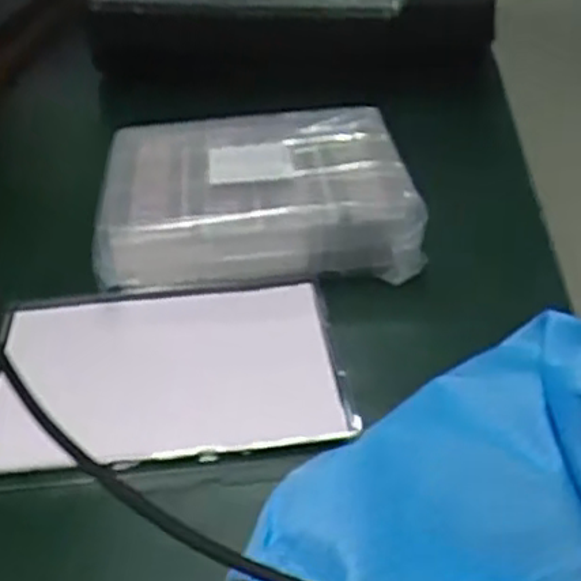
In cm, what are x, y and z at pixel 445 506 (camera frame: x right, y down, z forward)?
(6.0, 8.4, 33.1)

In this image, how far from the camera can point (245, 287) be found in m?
0.590

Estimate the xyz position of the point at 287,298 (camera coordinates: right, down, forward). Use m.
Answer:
(-0.002, 0.005, 0.561)

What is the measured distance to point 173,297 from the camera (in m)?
0.571

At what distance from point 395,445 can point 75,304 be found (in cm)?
29.7

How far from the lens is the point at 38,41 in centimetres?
103.3

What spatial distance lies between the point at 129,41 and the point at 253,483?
2.078ft

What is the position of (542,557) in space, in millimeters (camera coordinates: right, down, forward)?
(96, 102, 325)

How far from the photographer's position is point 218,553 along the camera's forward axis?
281 millimetres

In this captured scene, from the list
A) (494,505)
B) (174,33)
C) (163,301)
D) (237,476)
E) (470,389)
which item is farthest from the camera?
(174,33)

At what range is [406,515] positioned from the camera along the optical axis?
325mm

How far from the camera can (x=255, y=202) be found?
2.080 feet

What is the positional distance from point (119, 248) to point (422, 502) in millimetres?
315

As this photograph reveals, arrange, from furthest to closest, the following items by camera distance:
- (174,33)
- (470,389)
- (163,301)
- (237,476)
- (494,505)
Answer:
1. (174,33)
2. (163,301)
3. (237,476)
4. (470,389)
5. (494,505)

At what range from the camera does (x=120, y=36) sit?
936 millimetres

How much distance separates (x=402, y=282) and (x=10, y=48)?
0.714 metres

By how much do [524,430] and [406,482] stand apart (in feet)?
0.188

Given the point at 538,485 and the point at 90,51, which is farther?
the point at 90,51

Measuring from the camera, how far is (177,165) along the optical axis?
2.168ft

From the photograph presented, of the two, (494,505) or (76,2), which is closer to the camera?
(494,505)

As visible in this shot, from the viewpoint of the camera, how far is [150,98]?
101.6cm

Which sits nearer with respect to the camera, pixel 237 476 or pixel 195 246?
pixel 237 476

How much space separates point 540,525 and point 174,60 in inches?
28.96
